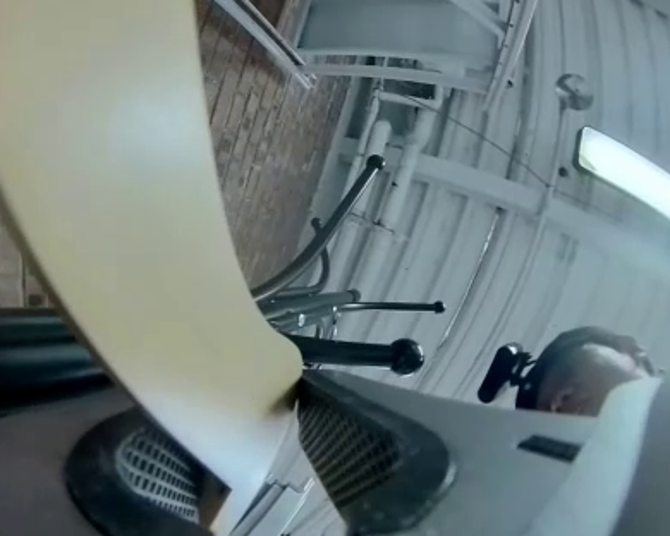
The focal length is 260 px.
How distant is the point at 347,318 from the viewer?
1.442m

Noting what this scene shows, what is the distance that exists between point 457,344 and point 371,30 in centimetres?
169.9

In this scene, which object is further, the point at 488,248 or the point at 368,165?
the point at 488,248

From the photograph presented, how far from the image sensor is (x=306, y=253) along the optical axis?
0.257 meters

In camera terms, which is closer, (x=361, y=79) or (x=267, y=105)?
(x=267, y=105)

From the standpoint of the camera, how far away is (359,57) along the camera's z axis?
4.220ft

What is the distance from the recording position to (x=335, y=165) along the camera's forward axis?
1.517 metres

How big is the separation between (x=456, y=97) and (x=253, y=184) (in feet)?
4.875

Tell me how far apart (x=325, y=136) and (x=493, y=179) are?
0.929 m

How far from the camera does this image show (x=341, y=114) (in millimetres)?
1350

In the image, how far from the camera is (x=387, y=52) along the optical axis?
1.937 ft

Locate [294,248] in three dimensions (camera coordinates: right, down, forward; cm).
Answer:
(-22.8, -11.2, 147.3)

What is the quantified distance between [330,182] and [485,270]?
107.7 cm

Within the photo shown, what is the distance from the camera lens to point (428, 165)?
140.3 centimetres

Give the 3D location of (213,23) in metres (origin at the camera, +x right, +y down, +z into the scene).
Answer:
(-0.277, -0.652, 0.455)

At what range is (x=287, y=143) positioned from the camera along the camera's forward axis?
1.002m

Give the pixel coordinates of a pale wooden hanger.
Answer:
[83,143]

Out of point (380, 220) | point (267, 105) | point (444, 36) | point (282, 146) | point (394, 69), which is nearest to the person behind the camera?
point (444, 36)
